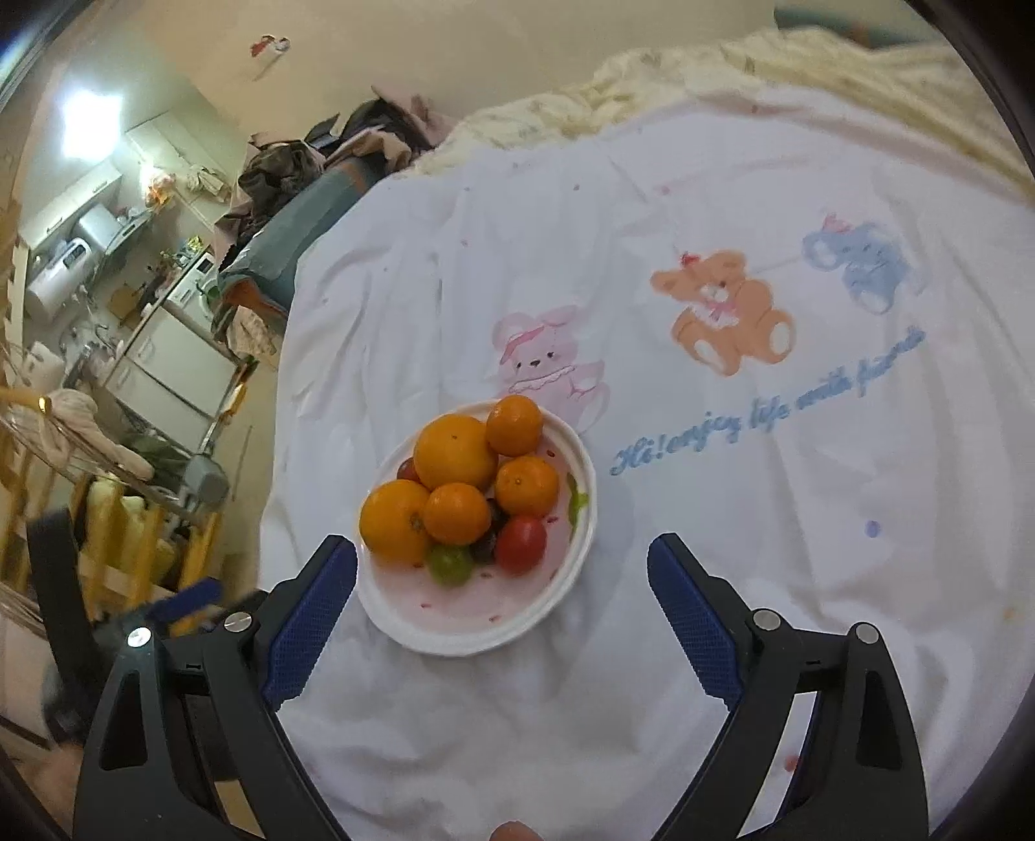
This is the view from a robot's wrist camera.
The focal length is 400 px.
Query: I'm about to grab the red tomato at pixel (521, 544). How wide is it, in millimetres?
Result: ~32 millimetres
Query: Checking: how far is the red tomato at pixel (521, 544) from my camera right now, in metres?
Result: ~0.242 metres
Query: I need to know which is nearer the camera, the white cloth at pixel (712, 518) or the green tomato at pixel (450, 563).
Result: the white cloth
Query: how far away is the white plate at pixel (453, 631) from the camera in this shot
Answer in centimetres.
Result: ~23.5 centimetres
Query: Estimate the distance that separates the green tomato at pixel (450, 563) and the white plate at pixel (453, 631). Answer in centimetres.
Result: ~4.7 centimetres
